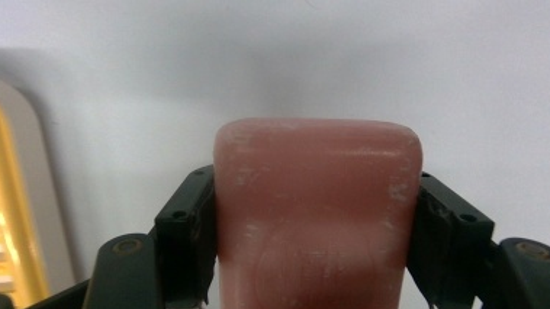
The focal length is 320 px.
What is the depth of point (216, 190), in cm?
7.1
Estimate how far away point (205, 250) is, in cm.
7.2
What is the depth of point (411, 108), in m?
0.161
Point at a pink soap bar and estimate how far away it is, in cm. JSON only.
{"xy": [317, 177], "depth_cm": 6.5}
